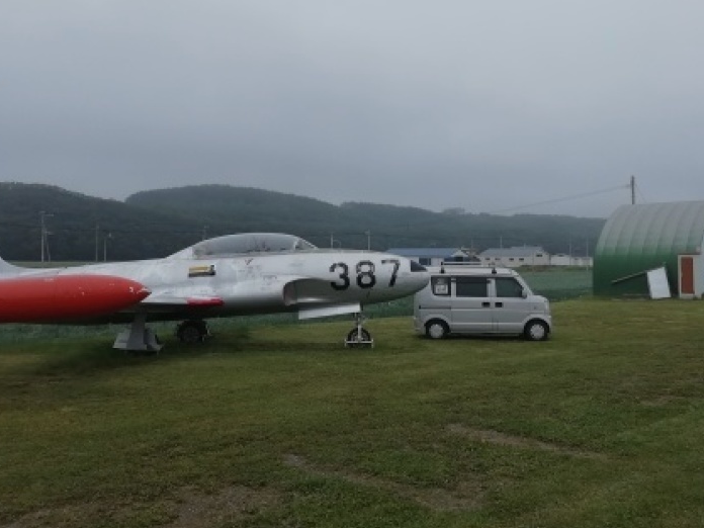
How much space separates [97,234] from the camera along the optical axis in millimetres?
48790

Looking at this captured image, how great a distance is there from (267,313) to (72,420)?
7.10 m

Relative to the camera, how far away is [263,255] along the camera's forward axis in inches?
622

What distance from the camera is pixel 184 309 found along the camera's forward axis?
573 inches

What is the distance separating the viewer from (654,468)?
641cm

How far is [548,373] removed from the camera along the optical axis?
1151 centimetres

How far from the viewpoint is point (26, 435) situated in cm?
805

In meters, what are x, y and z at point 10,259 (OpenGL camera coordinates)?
(-25.73, 0.36, -52.03)

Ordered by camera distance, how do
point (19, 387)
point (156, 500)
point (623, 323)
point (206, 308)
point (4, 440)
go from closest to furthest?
point (156, 500) → point (4, 440) → point (19, 387) → point (206, 308) → point (623, 323)

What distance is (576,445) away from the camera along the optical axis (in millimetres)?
7195

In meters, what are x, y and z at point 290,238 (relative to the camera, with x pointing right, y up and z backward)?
(-1.45, 0.62, -16.27)

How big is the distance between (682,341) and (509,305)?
13.2ft

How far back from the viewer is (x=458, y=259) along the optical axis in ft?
141

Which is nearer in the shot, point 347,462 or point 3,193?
point 347,462

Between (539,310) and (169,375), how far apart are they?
29.0 ft

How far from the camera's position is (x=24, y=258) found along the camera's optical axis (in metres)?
52.2

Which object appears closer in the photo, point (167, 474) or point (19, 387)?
point (167, 474)

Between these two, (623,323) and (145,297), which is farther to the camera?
(623,323)

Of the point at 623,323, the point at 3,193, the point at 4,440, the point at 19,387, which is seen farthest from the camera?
the point at 3,193

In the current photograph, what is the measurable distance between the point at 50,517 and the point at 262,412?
3.64 m

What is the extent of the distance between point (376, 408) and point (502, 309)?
27.0 ft

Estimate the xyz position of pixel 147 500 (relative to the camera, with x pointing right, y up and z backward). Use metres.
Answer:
(-1.68, -1.94, -5.75)

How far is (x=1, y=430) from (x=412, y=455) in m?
5.00
